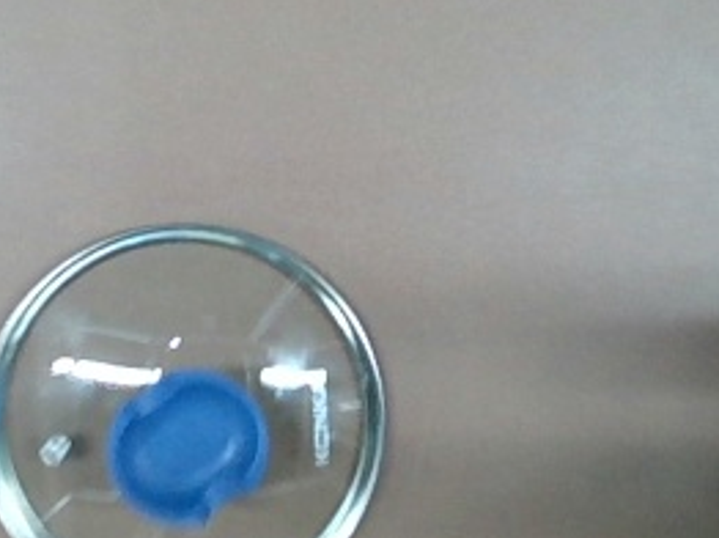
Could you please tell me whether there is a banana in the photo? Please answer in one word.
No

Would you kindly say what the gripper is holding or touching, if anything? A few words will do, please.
Nothing that can be seen

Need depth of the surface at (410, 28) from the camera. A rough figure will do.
Roughly 46 cm from the viewpoint.

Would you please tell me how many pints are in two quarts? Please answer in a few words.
Four pints

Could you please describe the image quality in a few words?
Blurry and grainy

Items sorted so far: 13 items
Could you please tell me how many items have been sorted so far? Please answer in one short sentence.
So far, 13 items have been sorted.

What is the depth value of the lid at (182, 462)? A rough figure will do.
It's 39 cm away.

